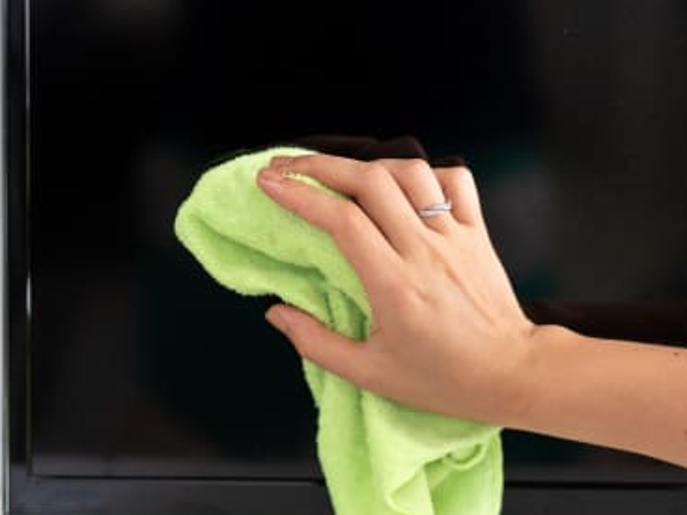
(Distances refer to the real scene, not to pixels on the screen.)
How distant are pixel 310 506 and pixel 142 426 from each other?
0.12 m

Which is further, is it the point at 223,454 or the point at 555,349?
the point at 223,454

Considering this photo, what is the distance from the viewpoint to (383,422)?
26.4 inches

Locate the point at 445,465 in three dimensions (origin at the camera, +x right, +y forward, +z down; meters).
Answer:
(0.06, 0.71, 0.12)

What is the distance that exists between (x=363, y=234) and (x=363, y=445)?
14 cm

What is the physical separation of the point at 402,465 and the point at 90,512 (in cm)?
23

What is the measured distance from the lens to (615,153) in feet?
2.55

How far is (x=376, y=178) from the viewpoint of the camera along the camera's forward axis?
2.16ft

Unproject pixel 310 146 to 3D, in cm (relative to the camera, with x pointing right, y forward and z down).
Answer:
(-2, 74, -7)

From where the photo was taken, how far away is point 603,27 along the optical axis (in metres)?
0.77

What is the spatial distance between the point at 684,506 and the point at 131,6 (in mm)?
478

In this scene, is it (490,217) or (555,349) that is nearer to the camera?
(555,349)

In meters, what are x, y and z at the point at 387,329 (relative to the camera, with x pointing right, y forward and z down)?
(0.02, 0.65, 0.04)

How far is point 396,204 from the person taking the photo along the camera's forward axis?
0.65 metres

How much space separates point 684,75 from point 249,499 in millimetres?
385

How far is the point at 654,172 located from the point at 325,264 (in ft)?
0.80

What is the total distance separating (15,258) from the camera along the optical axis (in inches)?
29.7

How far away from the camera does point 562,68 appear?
77cm

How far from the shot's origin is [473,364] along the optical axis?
64 centimetres

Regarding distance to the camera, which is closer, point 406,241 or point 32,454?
point 406,241

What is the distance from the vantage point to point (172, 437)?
785mm
